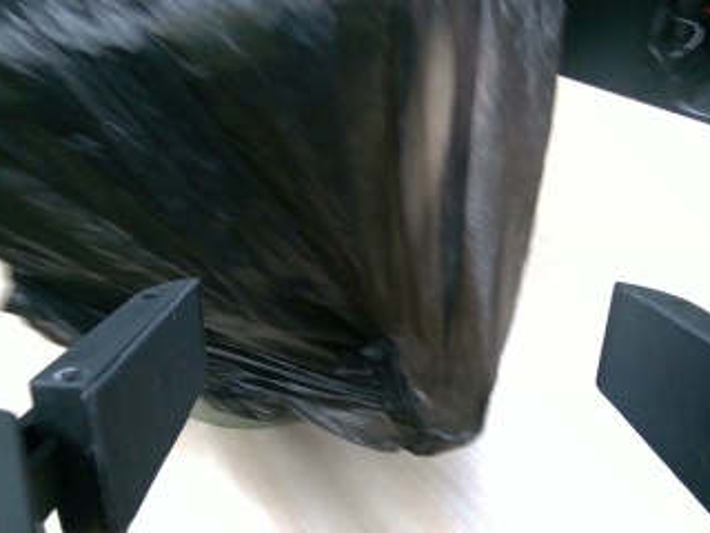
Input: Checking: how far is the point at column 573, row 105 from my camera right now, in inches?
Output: 18.2
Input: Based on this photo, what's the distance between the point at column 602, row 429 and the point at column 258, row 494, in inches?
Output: 6.6
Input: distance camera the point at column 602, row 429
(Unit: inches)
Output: 9.1
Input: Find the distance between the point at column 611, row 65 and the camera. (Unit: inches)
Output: 58.7
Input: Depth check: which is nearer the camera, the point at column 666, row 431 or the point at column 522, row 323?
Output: point at column 666, row 431
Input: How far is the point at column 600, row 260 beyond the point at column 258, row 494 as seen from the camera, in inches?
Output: 3.6
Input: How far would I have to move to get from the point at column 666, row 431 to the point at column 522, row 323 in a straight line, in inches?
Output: 8.2
